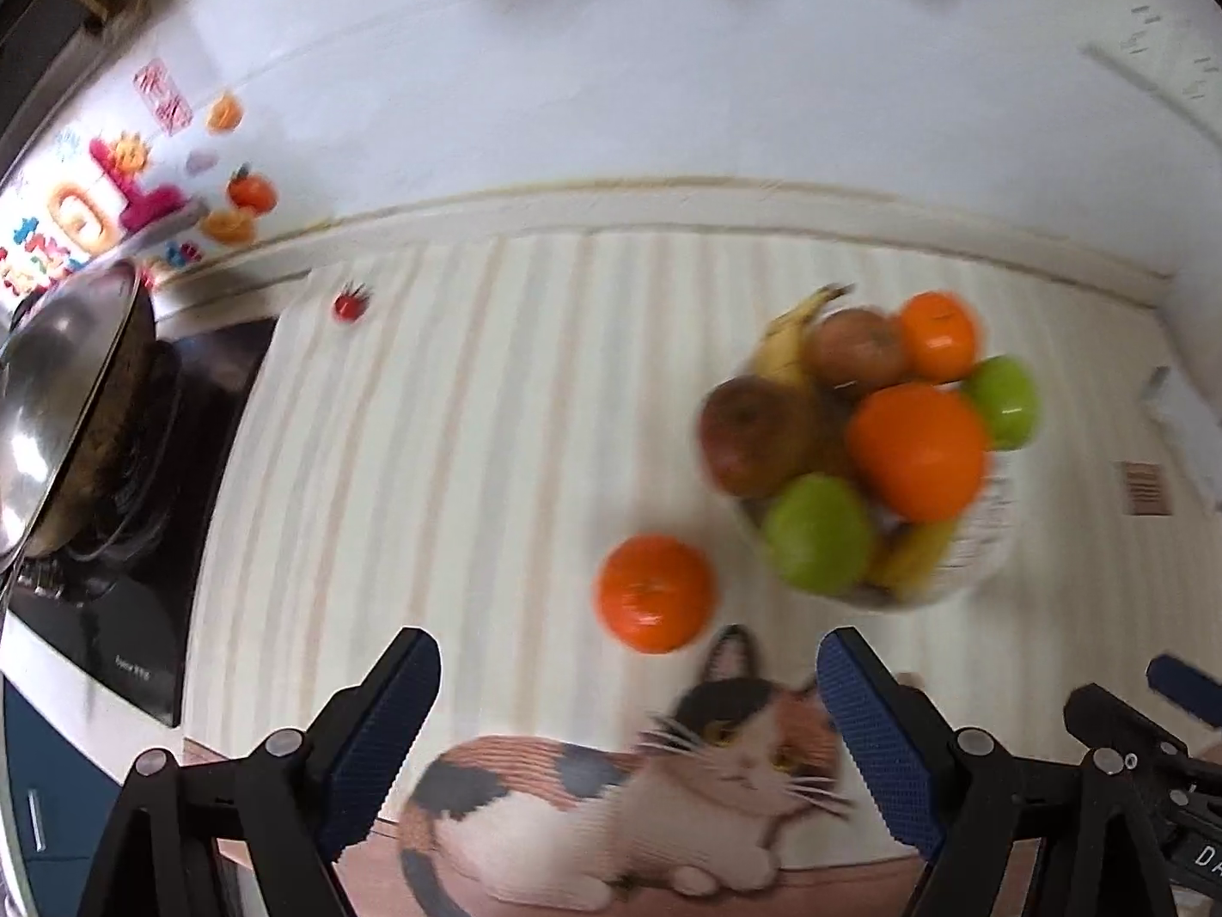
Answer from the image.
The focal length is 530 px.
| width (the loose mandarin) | 6.4 centimeters |
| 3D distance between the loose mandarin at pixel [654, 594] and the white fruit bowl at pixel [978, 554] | 20.6 centimeters |
